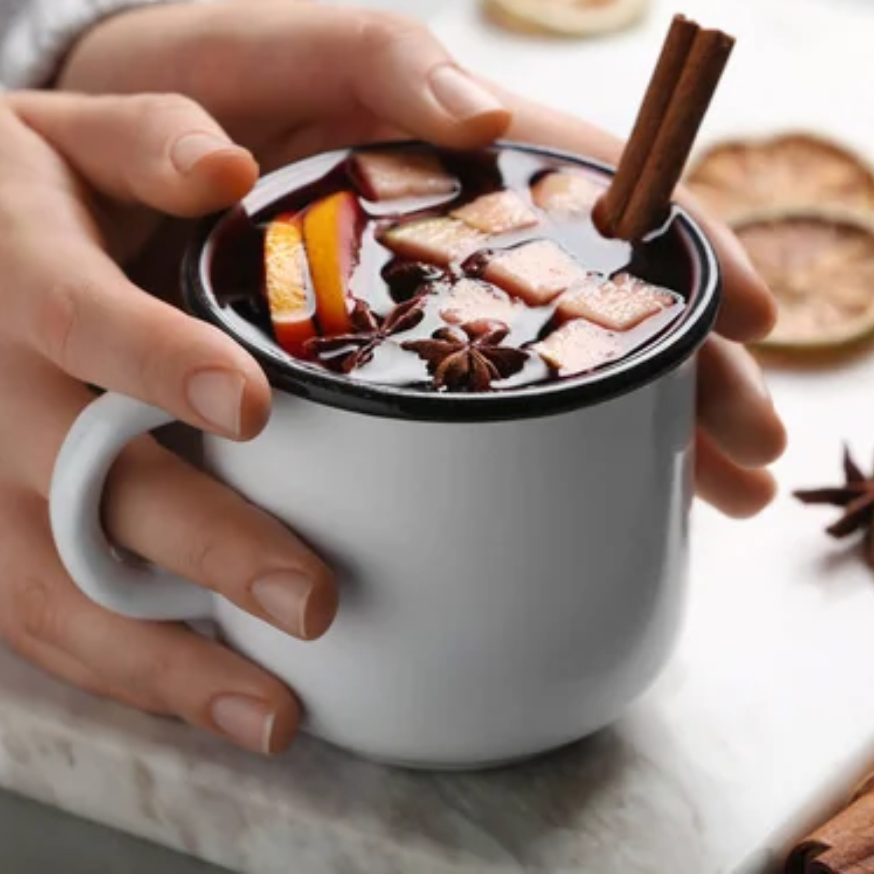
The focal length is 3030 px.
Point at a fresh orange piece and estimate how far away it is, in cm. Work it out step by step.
Pixel: (333, 255)
Edge pixels: (330, 333), (337, 192)
Size in pixels = √((337 − 330)² + (333 − 192)²) = 141 px
True size ≈ 2.3 cm
Depth = focal length × true size ÷ size in pixels = 3030 × 2.3 ÷ 141 = 49.4 cm
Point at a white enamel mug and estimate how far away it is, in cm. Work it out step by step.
Pixel: (440, 533)
Edge pixels: (52, 524), (683, 543)
Size in pixels = √((683 − 52)² + (543 − 524)²) = 631 px
True size ≈ 10.0 cm
Depth = focal length × true size ÷ size in pixels = 3030 × 10.0 ÷ 631 = 48.0 cm
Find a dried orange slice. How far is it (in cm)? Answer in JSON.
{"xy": [788, 176], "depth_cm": 67.3}
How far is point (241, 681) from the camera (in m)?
0.51
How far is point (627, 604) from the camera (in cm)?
49.2
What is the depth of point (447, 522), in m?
0.47
